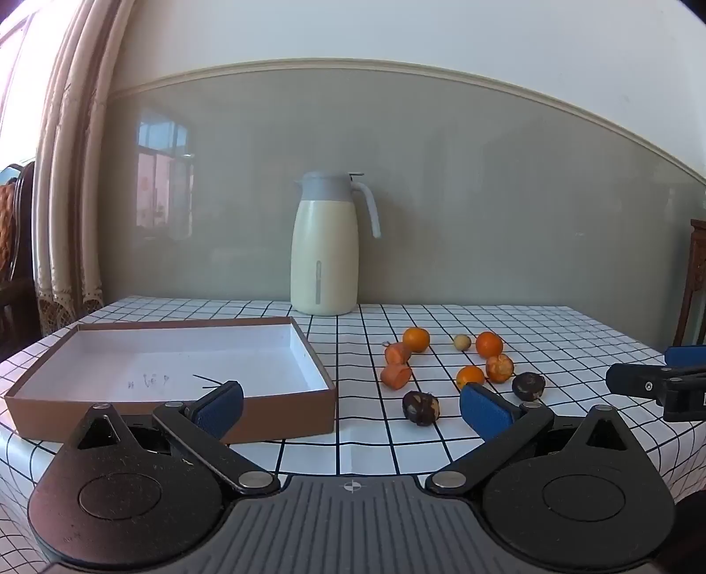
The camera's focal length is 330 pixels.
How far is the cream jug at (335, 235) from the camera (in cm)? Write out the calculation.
Real size: about 27.0 cm
Opposite edges: (332, 316), (339, 173)
Size in the image = sqrt((339 - 332)^2 + (316 - 173)^2) = 143 px
Depth = focal length * real size / size in the image = 330 * 27.0 / 143 = 62.3 cm
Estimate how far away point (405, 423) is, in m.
0.305
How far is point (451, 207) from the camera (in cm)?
70.6
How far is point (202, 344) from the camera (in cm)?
42.4
